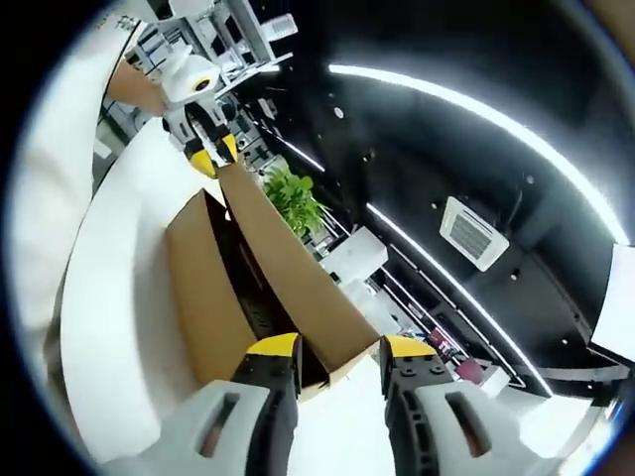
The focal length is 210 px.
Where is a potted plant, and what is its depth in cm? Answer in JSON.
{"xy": [288, 190], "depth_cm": 80.3}
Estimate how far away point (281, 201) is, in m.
0.824
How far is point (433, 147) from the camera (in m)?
2.146
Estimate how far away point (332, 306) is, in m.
0.125
